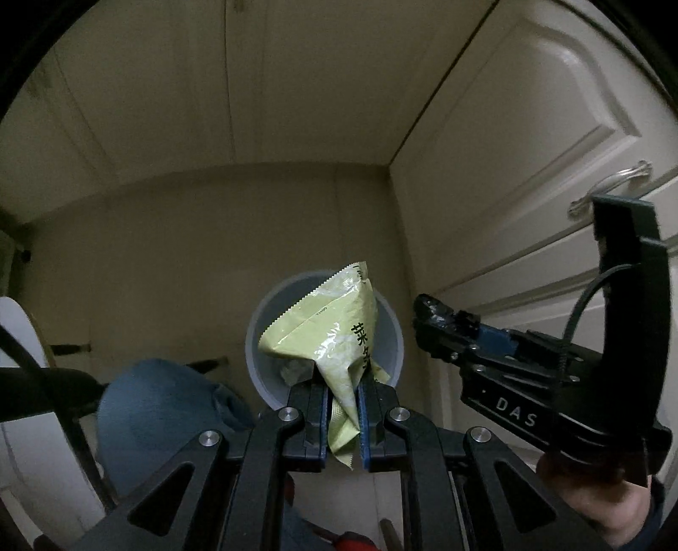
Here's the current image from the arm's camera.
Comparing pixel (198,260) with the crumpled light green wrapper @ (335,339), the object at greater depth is pixel (198,260).
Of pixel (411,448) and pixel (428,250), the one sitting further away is pixel (428,250).
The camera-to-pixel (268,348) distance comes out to 111 millimetres.
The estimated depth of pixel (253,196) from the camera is 734 millimetres.
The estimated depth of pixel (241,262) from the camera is 699 millimetres.
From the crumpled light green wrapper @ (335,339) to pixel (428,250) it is 630 millimetres.
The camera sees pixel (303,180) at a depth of 774 millimetres.
